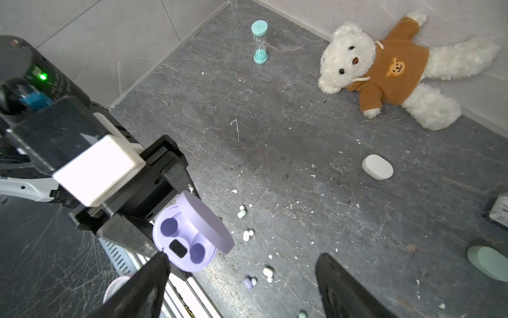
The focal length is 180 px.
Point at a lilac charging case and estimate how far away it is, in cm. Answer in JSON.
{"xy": [189, 233], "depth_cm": 15.2}
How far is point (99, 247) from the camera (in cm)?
45.0
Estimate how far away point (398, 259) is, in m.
0.366
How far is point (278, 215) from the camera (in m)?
0.421
